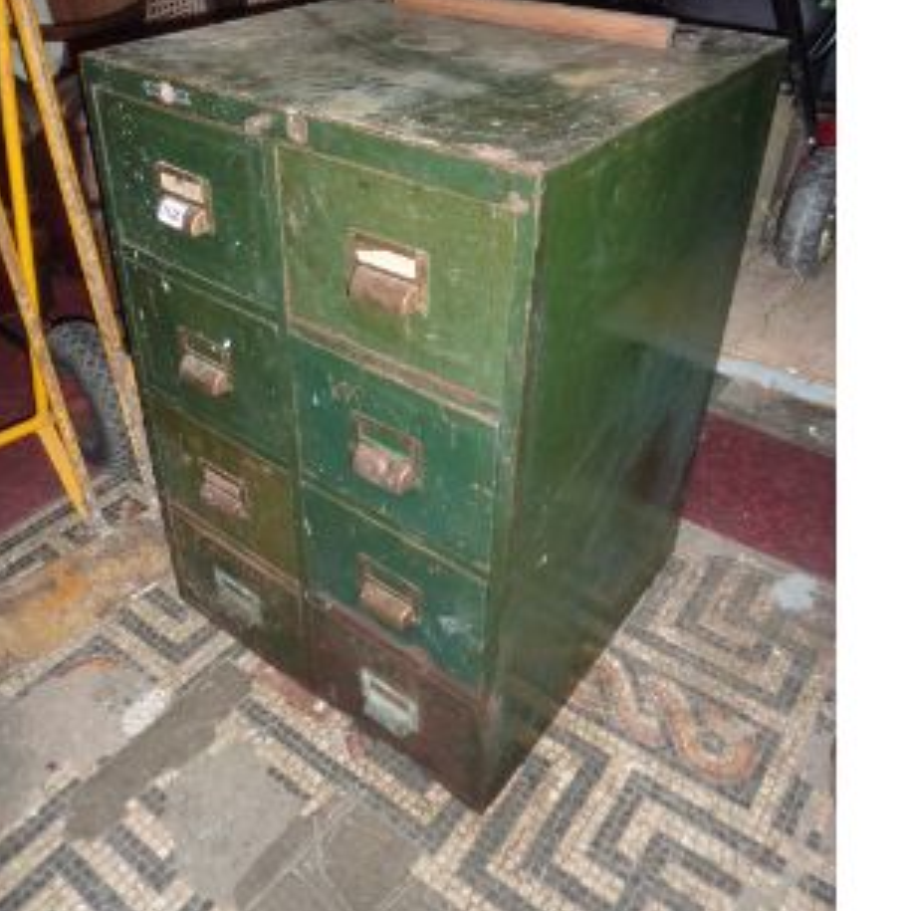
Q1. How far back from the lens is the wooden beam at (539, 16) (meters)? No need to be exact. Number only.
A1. 1.3

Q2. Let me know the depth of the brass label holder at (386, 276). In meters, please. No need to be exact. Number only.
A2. 1.1

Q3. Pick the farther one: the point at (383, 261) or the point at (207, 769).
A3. point at (207, 769)

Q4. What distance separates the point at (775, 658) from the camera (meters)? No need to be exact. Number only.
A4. 1.6

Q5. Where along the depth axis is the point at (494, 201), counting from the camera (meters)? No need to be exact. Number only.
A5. 1.0

